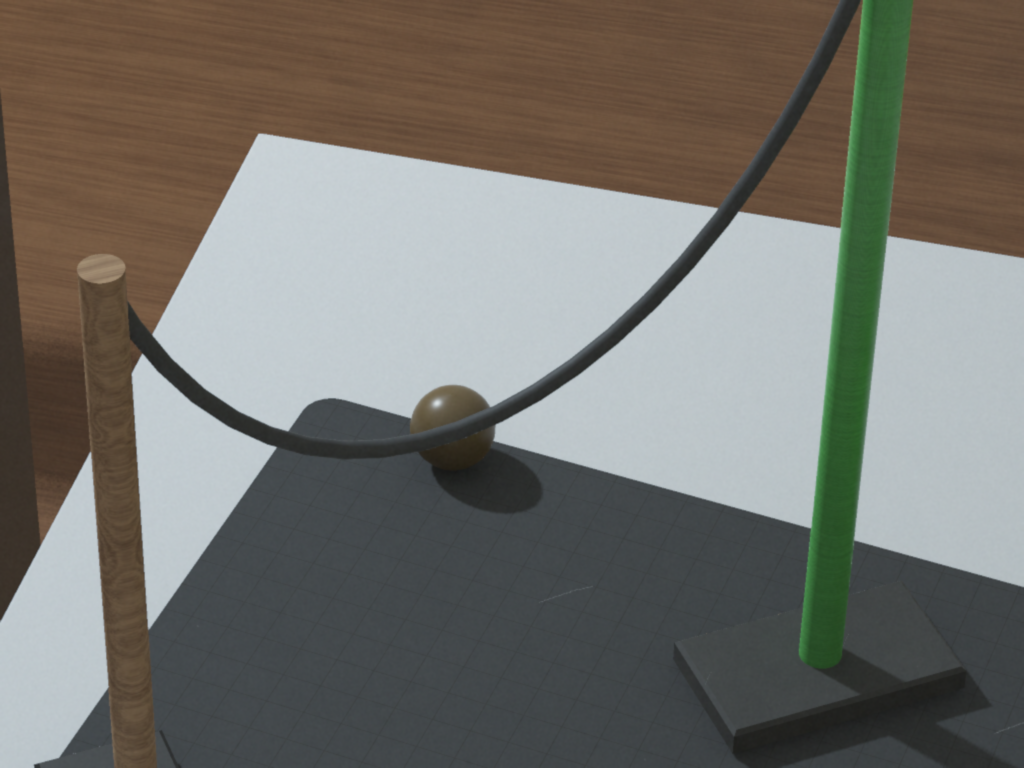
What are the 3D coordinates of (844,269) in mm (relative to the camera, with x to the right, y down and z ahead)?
(141, -49, 1493)

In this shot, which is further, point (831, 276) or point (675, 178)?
point (675, 178)

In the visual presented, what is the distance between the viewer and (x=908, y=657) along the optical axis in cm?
164.5

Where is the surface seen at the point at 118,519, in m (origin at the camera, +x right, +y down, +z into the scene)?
(-0.158, 0.054, 1.413)

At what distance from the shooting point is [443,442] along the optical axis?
146.3 cm

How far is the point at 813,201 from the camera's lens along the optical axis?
3016mm

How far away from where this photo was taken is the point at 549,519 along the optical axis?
5.699 ft

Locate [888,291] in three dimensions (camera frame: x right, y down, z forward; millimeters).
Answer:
(202, -50, 1885)

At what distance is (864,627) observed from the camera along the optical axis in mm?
1660

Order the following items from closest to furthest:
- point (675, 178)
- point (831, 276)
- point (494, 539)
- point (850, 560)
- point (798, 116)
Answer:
point (798, 116), point (850, 560), point (494, 539), point (831, 276), point (675, 178)

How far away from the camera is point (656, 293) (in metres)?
1.460

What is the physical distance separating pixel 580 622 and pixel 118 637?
0.980 ft

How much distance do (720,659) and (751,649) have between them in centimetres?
1.6

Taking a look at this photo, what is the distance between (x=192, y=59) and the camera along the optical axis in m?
3.163

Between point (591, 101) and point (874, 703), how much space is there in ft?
5.087

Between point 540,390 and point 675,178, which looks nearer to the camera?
point 540,390

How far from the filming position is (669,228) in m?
1.925

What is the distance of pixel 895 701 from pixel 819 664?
0.039 metres

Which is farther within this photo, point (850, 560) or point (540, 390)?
point (850, 560)

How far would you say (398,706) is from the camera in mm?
1635

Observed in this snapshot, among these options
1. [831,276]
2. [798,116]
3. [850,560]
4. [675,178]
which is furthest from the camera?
[675,178]

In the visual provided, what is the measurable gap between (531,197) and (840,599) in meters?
0.413

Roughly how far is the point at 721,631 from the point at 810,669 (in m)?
0.047
